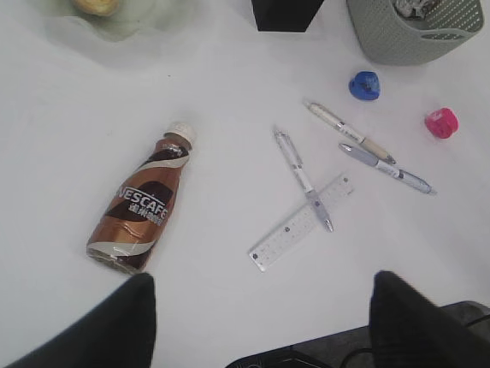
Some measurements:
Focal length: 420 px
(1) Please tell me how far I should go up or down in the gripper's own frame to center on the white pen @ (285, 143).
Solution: Shift 5.9 cm down.
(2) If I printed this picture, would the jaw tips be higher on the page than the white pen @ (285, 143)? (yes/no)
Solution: No.
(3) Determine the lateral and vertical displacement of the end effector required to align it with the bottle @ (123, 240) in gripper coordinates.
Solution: The gripper should go 12.5 cm to the left and 10.7 cm down.
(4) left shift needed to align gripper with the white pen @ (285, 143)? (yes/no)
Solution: no
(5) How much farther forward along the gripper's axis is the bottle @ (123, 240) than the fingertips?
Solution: Estimated 24.1 cm.
